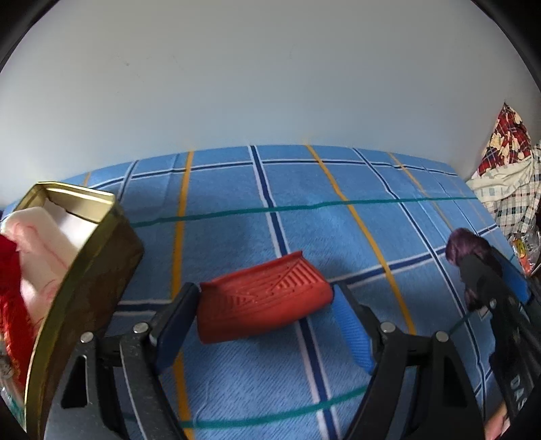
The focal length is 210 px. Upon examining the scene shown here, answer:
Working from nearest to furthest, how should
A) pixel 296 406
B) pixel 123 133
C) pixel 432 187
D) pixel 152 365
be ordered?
1. pixel 152 365
2. pixel 296 406
3. pixel 123 133
4. pixel 432 187

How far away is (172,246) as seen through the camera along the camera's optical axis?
0.148 m

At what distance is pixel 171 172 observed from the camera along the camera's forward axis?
0.210 meters

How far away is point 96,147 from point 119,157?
41 mm

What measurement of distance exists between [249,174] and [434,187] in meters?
0.292

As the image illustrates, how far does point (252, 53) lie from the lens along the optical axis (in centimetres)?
16.4

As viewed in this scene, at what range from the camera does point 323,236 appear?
0.165 m

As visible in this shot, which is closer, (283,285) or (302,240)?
(283,285)

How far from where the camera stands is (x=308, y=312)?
0.103m

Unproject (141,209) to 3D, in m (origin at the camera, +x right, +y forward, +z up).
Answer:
(-0.117, 0.171, 0.020)

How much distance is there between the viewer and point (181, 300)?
86 millimetres

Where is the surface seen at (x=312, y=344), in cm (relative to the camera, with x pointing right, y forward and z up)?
(2.9, 10.9, -6.8)

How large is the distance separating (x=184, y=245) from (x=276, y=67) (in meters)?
0.213

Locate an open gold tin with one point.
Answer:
(85,271)

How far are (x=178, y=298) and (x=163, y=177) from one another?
0.162 meters

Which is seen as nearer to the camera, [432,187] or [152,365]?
[152,365]

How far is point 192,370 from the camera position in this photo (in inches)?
3.67

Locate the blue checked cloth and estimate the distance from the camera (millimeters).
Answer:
(304, 220), 174 millimeters

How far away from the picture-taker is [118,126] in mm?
187
